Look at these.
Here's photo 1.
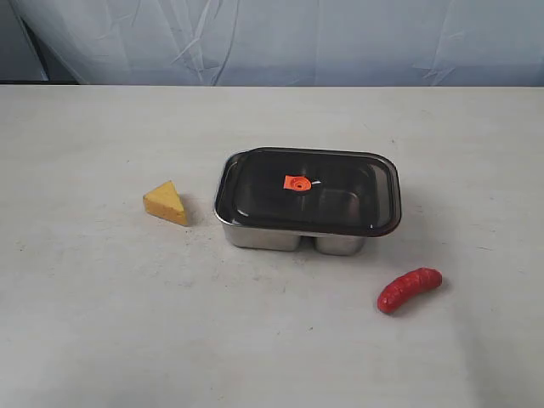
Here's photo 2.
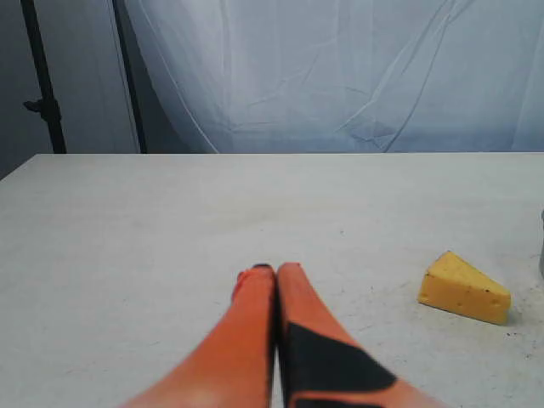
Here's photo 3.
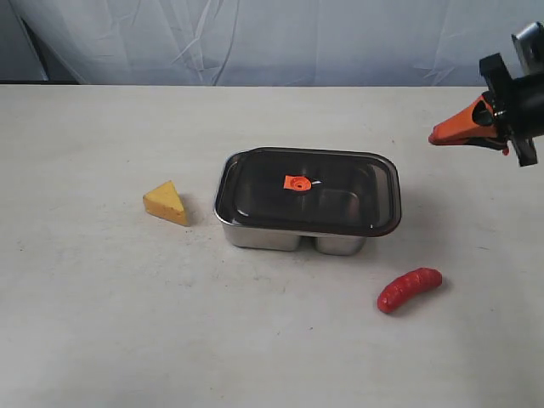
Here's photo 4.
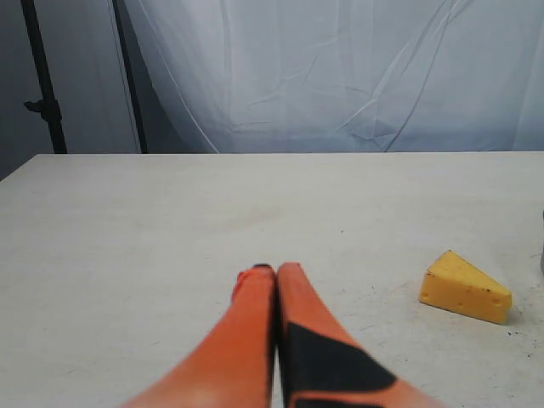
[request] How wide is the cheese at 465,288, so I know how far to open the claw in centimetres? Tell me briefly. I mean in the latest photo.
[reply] Probably around 4.4 cm.
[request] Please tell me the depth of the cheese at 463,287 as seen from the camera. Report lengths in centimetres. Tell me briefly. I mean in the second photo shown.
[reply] It's roughly 35.6 cm from the lens.
